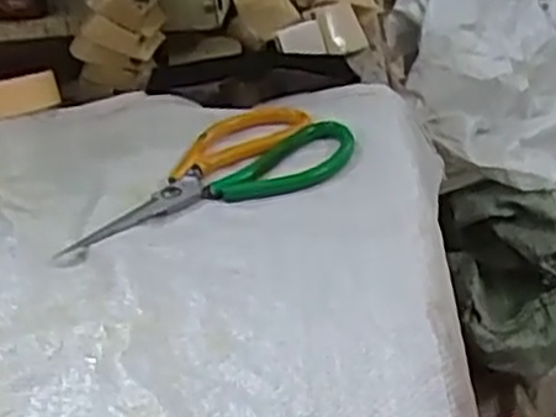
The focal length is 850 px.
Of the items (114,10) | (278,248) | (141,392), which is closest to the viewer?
(141,392)

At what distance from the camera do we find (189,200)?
1.697ft

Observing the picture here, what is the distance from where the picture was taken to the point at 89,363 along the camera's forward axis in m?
0.399

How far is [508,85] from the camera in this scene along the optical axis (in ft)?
3.733

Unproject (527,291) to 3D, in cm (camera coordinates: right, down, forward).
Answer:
(30.8, 10.3, 103.2)

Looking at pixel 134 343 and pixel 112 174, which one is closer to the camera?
pixel 134 343

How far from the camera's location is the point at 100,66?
642 millimetres

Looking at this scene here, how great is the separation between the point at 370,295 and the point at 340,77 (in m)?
0.262

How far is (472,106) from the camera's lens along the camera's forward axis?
1144 mm

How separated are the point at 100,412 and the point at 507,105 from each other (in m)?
0.901

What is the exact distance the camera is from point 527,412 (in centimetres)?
104.9

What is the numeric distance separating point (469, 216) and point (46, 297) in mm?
662

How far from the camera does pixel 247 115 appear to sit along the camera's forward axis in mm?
602

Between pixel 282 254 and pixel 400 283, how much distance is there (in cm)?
6.7

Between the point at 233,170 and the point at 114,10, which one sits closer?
the point at 233,170

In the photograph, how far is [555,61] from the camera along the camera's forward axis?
1199mm

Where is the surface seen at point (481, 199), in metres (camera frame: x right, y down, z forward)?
(0.246, -0.011, 1.012)

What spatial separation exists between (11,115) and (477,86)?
66.1cm

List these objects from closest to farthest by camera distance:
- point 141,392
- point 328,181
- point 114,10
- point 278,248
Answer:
point 141,392
point 278,248
point 328,181
point 114,10

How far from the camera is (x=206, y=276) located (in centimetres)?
45.8

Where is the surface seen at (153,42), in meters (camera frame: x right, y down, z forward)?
(-0.091, -0.122, 0.636)

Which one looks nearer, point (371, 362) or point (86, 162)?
point (371, 362)

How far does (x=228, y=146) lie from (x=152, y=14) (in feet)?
0.470
